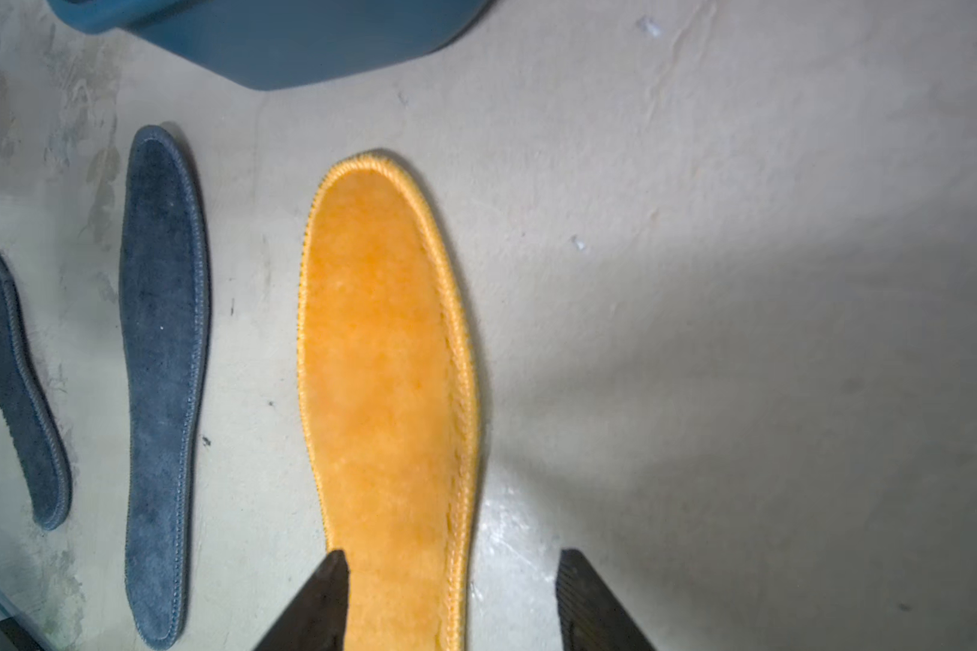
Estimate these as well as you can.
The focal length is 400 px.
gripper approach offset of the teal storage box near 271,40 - 10.0 cm
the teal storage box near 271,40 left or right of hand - left
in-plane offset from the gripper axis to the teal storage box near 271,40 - left: 6.2 cm, up: 11.4 cm
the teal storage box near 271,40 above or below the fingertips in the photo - above
